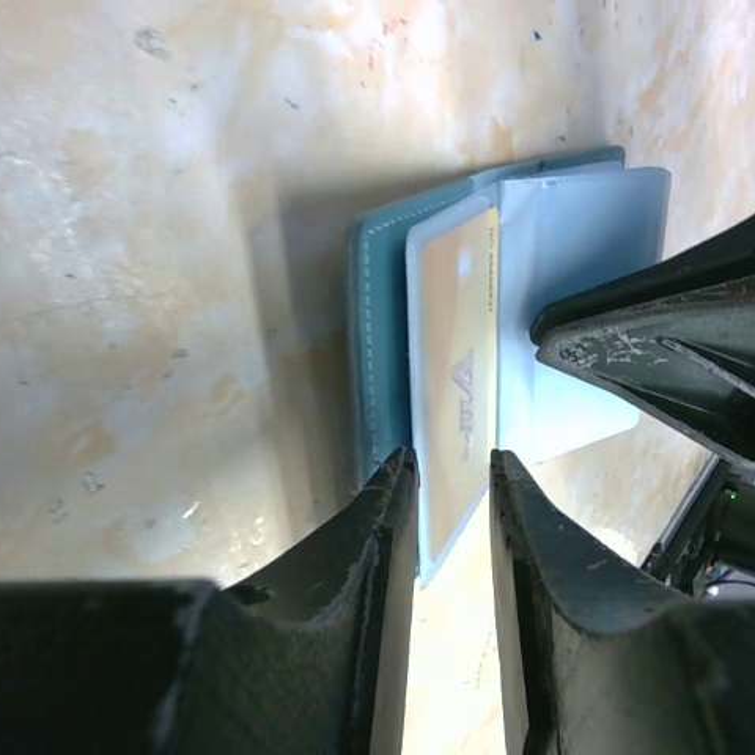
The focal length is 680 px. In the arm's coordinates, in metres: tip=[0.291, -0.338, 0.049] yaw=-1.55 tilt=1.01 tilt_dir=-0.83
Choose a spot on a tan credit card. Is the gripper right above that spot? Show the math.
Tan credit card: pixel (458, 260)
Where the gripper would land: (339, 427)
Gap right in the image: about 0.022 m
Gap up in the image: about 0.042 m
Image right, in the arm's axes = (cos(yaw), sin(yaw)) = (cos(-1.55), sin(-1.55)) = (0.021, -1.000)
Image up, in the arm's axes = (-sin(yaw), cos(yaw)) = (1.000, 0.021)
Move = gap right * image right + gap up * image up = 0.022 * (0.021, -1.000) + 0.042 * (1.000, 0.021) = (0.042, -0.021) m
New position = tip + move = (0.291, -0.338) + (0.042, -0.021) = (0.333, -0.359) m
Length of the move = sqrt(0.042^2 + (-0.021)^2) = 0.047 m
Lined up (within 0.02 m)? 0.047 >= 0.02, so no
